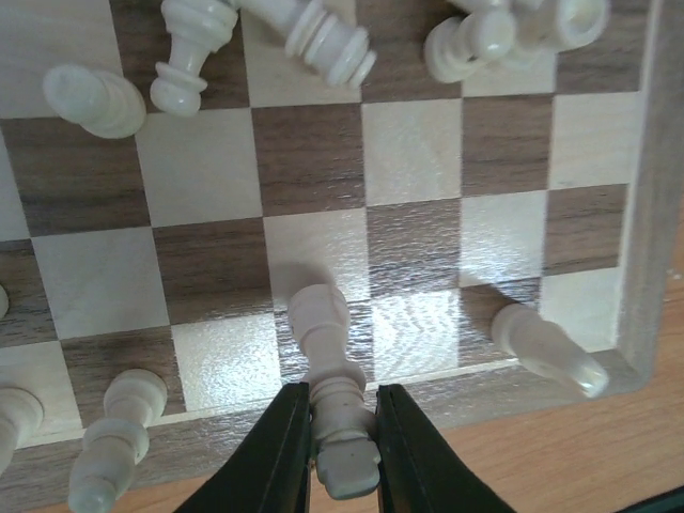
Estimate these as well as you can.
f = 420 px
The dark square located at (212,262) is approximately 1.2 inches in width.
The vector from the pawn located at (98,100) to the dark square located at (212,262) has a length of 2.0 inches.
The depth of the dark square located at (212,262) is 4.8 inches.
